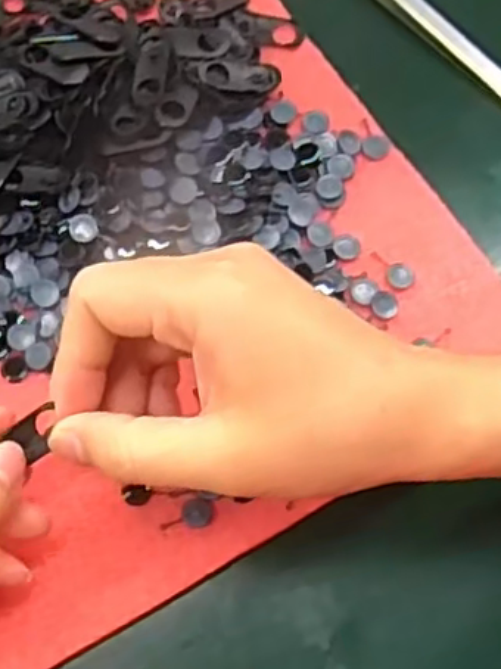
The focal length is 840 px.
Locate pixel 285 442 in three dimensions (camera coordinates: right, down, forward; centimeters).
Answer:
(0.9, 3.0, 23.2)

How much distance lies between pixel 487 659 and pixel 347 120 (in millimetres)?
220

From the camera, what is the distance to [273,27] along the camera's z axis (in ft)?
1.242

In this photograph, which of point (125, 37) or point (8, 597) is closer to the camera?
point (8, 597)

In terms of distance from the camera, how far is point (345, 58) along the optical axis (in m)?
0.381

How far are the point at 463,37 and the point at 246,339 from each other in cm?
21.9

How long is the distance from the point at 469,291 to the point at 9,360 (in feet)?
0.593

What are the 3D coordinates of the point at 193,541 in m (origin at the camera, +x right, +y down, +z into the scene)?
(-0.021, 0.074, 0.296)

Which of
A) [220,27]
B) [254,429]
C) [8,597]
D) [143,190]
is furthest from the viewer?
[220,27]

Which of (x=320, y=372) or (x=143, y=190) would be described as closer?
(x=320, y=372)

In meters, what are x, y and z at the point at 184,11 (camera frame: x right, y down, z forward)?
(-0.029, -0.137, 0.370)

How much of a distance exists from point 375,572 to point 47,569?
11.9 cm

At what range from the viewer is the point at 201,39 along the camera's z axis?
1.185ft

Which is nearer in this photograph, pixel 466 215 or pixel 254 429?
pixel 254 429

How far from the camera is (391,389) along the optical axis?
0.239m

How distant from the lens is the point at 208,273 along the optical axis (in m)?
0.233

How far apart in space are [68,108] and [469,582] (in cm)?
23.8

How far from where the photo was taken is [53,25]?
1.162 ft

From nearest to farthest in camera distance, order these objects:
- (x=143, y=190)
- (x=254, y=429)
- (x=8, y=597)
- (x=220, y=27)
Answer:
(x=254, y=429) < (x=8, y=597) < (x=143, y=190) < (x=220, y=27)

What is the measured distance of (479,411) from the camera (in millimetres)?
244

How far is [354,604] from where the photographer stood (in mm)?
303

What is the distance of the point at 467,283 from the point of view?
1.126ft

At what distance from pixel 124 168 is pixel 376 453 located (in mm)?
164
